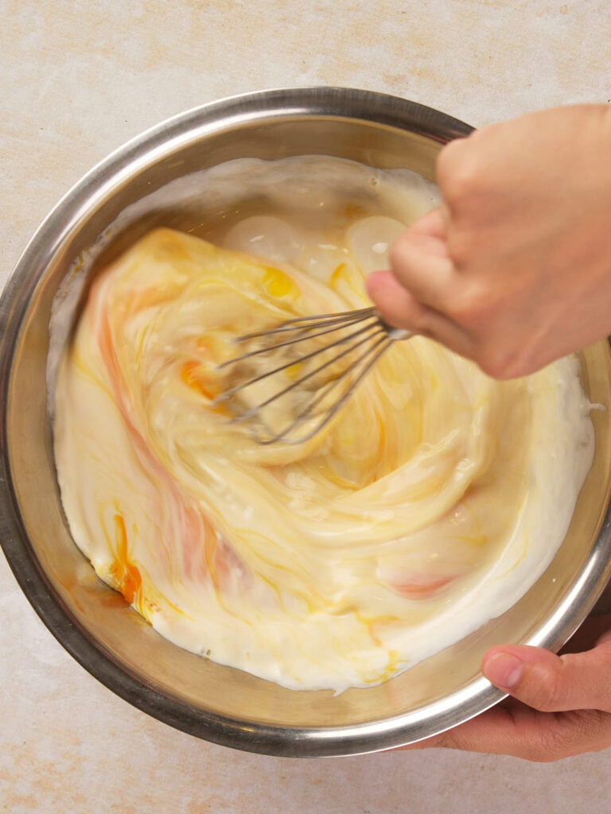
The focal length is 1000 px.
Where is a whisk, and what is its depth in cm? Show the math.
Pixel: (303, 371)
Edges: (231, 415), (386, 324)
Apparent size = sqrt((386 - 231)**2 + (415 - 324)**2) = 180 px
Real size ~ 6.8 cm
Depth = focal length * real size / apparent size = 1000 * 6.8 / 180 = 37.8 cm
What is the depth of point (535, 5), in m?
0.374
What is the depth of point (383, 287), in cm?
27.0
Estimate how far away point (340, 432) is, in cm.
38.2
